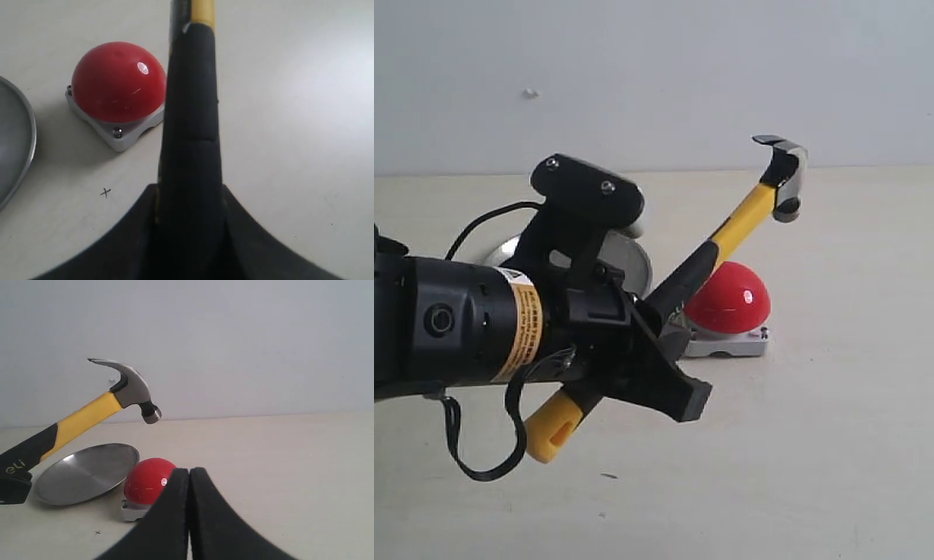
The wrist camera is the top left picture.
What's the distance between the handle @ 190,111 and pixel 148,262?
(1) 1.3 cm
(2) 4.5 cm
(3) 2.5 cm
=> (2)
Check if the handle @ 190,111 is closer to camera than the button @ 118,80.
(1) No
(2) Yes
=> (2)
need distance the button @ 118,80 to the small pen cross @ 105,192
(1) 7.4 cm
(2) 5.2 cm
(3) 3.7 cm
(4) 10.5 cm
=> (4)
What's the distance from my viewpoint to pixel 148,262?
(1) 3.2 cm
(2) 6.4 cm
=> (2)
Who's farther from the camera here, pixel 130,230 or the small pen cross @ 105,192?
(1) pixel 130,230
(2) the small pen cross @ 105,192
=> (2)
